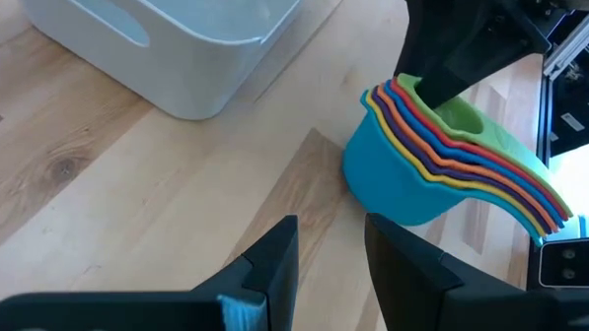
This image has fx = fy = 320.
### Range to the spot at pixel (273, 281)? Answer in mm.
62 mm

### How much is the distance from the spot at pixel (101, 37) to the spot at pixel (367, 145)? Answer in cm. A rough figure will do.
16 cm

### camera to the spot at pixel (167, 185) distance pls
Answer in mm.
188 mm

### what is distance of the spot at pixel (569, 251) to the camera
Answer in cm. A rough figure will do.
27 cm

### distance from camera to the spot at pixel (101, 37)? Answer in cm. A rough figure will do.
16 cm

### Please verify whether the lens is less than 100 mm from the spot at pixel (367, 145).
No

